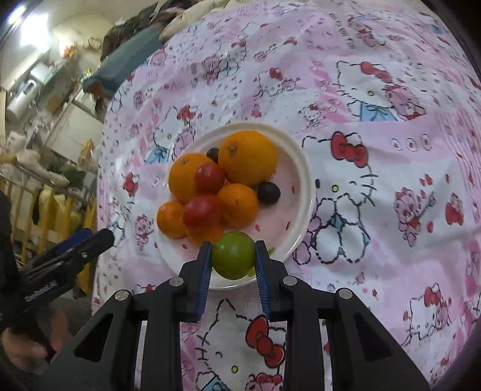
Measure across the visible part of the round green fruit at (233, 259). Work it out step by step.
Actual size ≈ 3.3 cm
Endpoints: (233, 231), (233, 280)
Apparent size = 280 - 231 = 49 px
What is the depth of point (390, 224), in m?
0.12
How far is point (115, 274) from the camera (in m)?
0.24
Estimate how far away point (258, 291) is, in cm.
16.2
